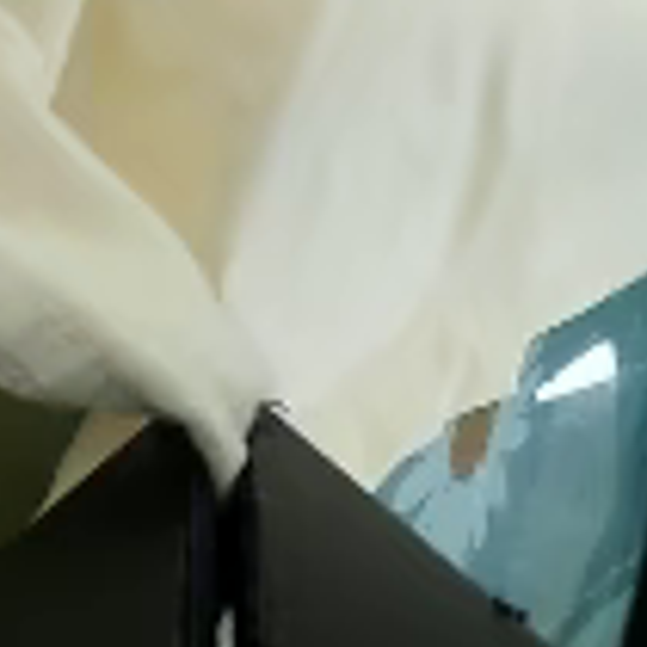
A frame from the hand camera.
Prompt: Find out if the spot at pixel 434,520 is farther than 400 mm from the camera
Yes or no?
Response: Yes.

Prompt: i need the depth for the spot at pixel 625,643
Response: 794 mm.

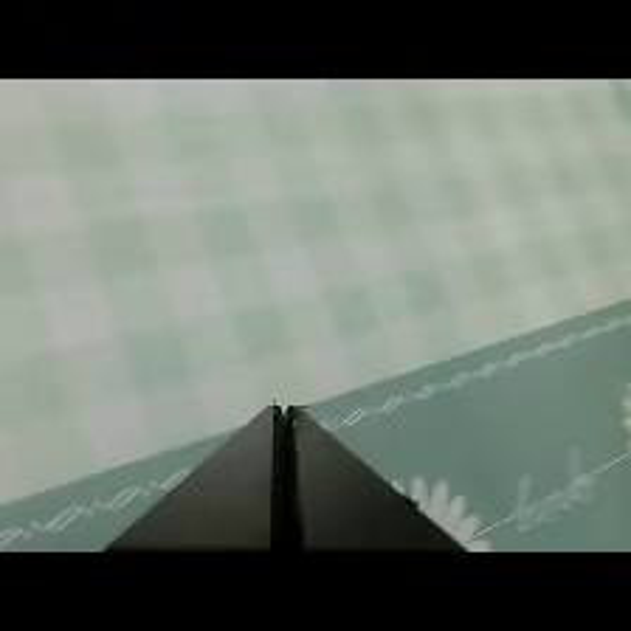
Prompt: Find out if the spot at pixel 463,235 is farther than 300 mm from the camera
Yes or no?
Response: Yes.

Prompt: i need the depth for the spot at pixel 336,161
Response: 550 mm.

